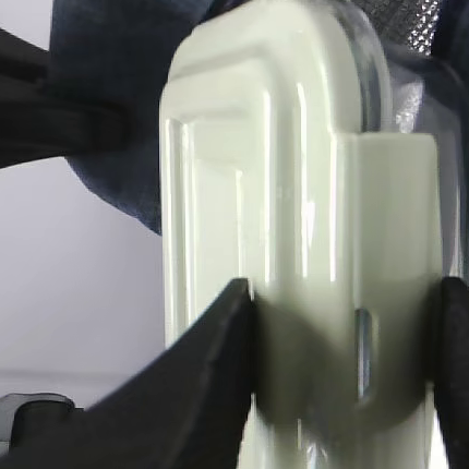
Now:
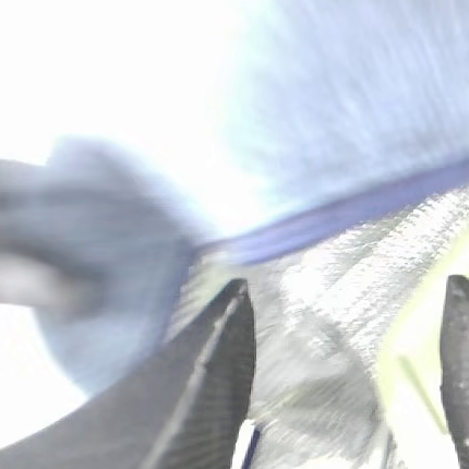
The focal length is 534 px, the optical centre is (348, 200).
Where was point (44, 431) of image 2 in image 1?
on the gripper
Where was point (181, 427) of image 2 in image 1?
on the gripper
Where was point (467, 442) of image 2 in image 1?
on the gripper
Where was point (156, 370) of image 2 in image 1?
on the gripper
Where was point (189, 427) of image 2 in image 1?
on the gripper
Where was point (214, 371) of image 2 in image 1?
on the gripper
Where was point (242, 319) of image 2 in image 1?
on the gripper
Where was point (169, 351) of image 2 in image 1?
on the gripper
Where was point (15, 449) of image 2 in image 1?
on the gripper
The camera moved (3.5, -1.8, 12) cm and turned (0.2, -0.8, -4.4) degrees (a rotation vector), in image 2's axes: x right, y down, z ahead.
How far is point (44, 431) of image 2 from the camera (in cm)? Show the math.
Match in image 1: it moves with the camera, so can't triangulate
Estimated depth ≈ 6.6 cm
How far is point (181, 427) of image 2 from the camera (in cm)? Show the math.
Match in image 1: it moves with the camera, so can't triangulate
Estimated depth ≈ 6.9 cm
